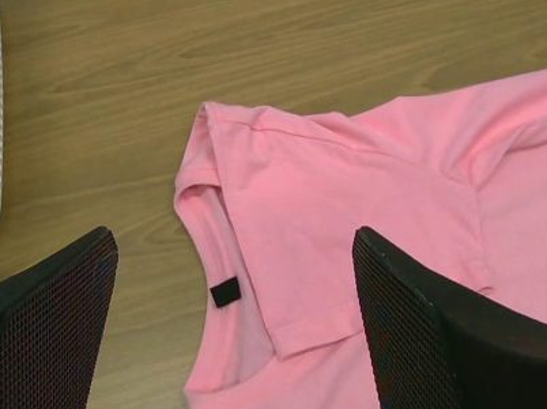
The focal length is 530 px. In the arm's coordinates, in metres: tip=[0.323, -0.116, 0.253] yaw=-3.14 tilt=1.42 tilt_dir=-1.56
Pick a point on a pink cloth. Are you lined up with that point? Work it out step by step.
Pink cloth: at (532, 186)
Going straight down, the gripper lands at: (260, 377)
Gap right in the picture ≈ 0.214 m
Gap up in the picture ≈ 0.139 m
Picture right, in the arm's axes = (cos(yaw), sin(yaw)) = (cos(-3.14), sin(-3.14)) = (-1.000, -0.002)
Picture up, in the arm's axes = (-sin(yaw), cos(yaw)) = (0.002, -1.000)
Move = gap right × picture right + gap up × picture up = 0.214 × (-1.000, -0.002) + 0.139 × (0.002, -1.000) = (-0.214, -0.139) m
New position = tip + move = (0.323, -0.116) + (-0.214, -0.139) = (0.109, -0.255) m
Length of the move = √((-0.214)² + (-0.139)²) = 0.255 m
Lined up (within 0.02 m)? 0.255 ≥ 0.02, so no
